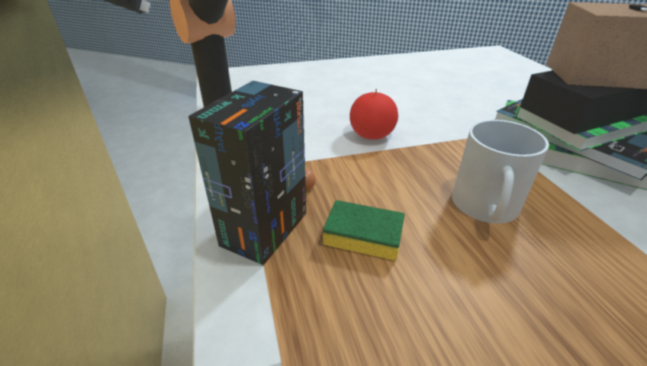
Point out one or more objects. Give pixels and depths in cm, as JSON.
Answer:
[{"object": "sponge", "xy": [364, 229], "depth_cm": 41.1}, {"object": "box", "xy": [581, 103], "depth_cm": 49.1}, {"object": "mug", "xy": [495, 165], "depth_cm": 41.7}]

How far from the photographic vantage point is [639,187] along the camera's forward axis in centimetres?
52.1

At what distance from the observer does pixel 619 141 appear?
53.7 cm

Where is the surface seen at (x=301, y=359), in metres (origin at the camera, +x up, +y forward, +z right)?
(-0.154, 0.319, -0.019)

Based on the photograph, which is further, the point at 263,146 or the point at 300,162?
the point at 300,162

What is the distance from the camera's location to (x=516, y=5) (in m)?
2.28

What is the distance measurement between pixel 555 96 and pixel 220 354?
0.54 m

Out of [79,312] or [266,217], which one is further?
[79,312]

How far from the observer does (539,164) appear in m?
0.42

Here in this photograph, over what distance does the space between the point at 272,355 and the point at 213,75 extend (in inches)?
16.35

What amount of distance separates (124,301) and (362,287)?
78.2cm

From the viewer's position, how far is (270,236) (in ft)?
1.30

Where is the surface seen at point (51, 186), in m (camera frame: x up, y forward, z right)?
(-0.006, 0.651, -0.483)

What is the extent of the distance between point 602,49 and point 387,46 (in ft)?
7.69

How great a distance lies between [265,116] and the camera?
0.33 metres

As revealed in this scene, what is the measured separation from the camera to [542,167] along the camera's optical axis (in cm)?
56.3

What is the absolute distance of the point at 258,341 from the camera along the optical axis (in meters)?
0.33

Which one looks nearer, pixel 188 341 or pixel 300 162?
pixel 300 162
